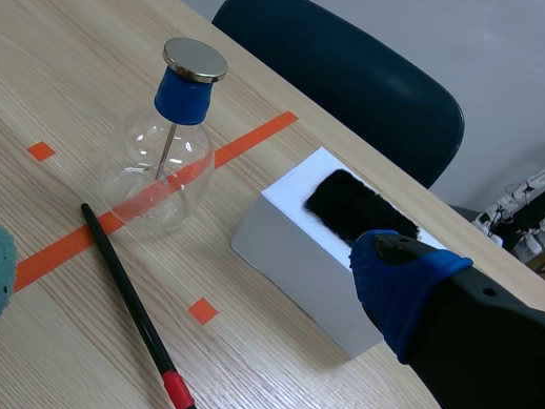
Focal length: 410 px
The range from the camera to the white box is 360 millimeters.
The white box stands 81 millimeters high.
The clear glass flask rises 157 millimeters from the table.
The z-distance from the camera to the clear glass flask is 323 millimeters.
